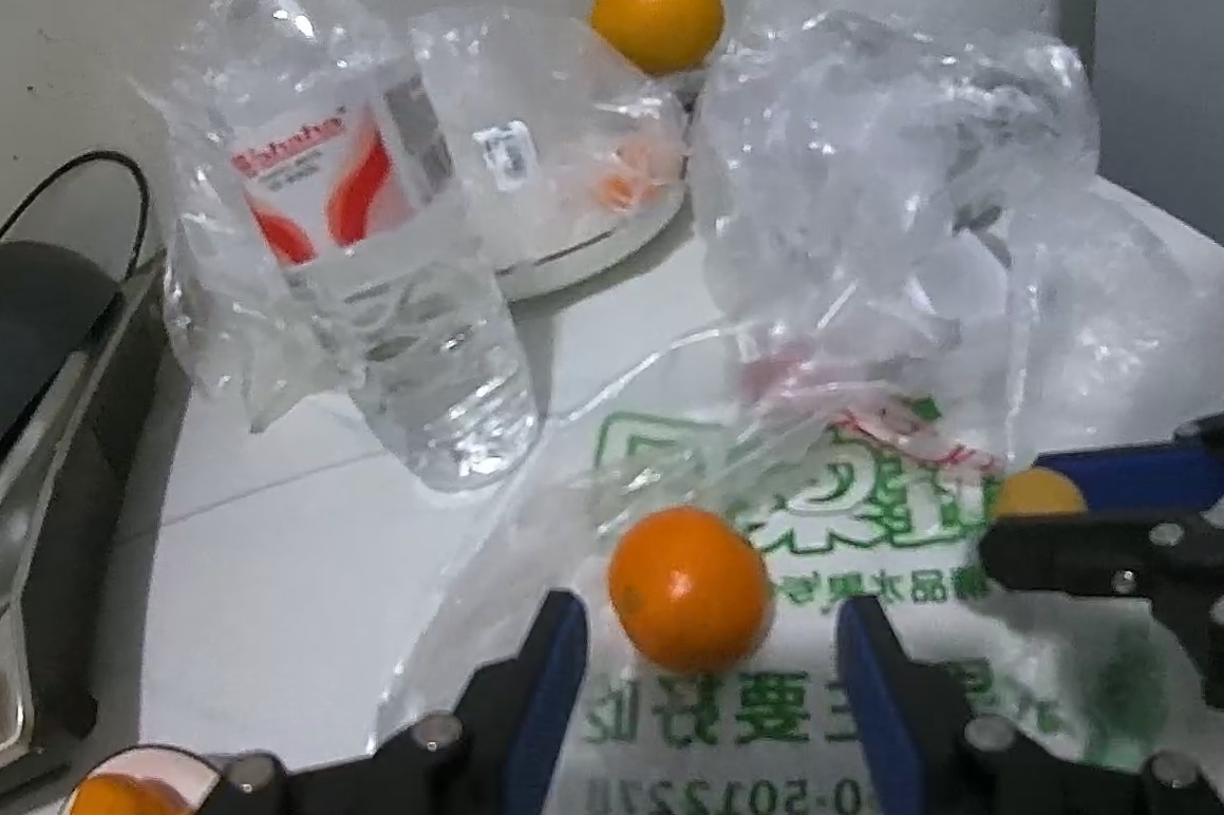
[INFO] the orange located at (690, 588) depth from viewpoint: 15.2 centimetres.
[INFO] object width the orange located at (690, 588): 3.9 centimetres.
